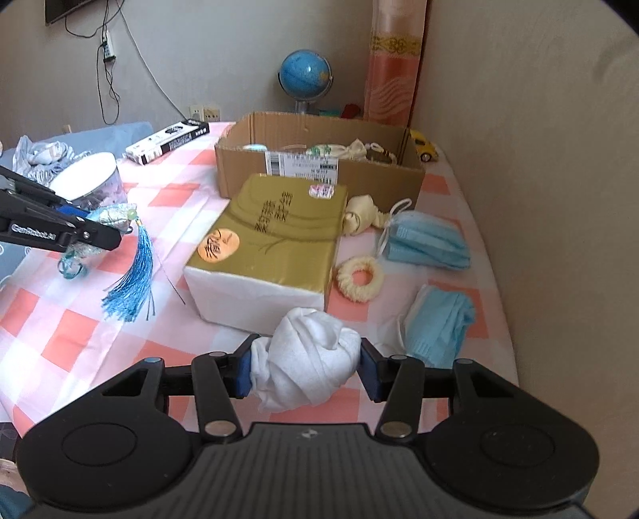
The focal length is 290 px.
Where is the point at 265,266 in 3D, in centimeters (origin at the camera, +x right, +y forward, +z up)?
(-2.9, 18.9, 0.5)

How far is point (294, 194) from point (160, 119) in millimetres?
1562

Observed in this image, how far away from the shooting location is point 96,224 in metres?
0.179

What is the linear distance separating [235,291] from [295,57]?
1113mm

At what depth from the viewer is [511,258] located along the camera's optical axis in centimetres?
25.6

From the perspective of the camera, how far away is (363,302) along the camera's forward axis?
0.249 metres

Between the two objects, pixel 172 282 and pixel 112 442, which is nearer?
pixel 112 442

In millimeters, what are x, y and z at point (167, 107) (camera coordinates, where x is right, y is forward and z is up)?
(-764, 1276, 889)

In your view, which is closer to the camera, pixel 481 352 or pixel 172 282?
pixel 481 352

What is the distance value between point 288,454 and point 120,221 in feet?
0.749

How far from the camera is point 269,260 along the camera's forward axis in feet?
0.633

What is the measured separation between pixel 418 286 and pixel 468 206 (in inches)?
7.77

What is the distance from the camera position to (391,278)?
0.268 m

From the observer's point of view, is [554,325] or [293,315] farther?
[554,325]

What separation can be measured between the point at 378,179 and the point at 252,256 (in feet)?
0.577

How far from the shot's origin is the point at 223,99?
1.235 m

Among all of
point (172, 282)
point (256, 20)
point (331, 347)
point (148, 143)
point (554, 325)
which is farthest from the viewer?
point (256, 20)

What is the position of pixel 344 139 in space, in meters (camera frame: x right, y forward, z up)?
(0.049, 0.399, 0.194)

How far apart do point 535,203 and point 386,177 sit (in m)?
0.159

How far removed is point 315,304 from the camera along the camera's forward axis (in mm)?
185

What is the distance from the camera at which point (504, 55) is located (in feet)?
0.803

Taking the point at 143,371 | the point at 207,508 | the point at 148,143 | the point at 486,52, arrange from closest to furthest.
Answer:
1. the point at 207,508
2. the point at 143,371
3. the point at 486,52
4. the point at 148,143

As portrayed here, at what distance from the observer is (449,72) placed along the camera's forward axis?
46.3 centimetres
